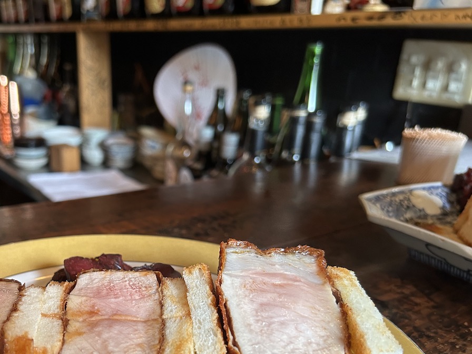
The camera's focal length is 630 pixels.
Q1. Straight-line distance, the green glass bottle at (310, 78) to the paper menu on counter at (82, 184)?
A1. 0.63 m.

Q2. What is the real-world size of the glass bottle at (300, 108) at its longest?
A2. 0.30 m.

